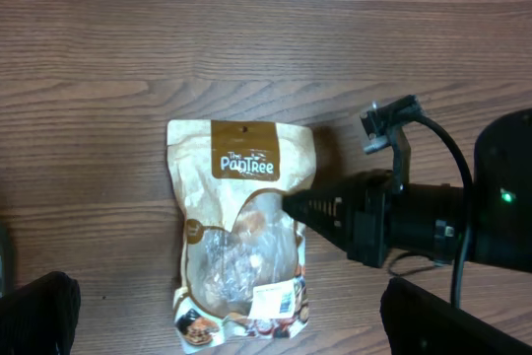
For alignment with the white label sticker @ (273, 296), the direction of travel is right.
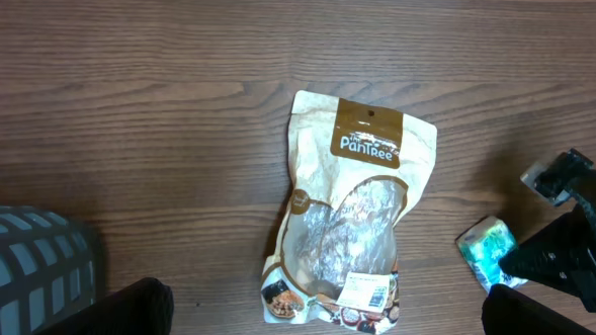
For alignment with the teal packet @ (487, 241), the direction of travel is right.
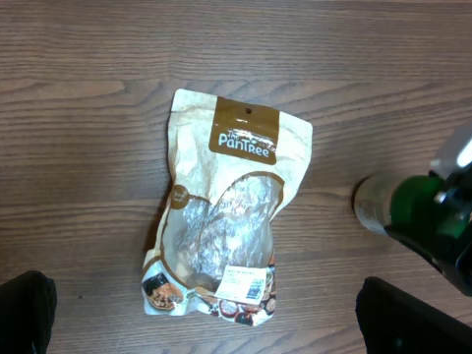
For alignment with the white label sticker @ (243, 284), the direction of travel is right.
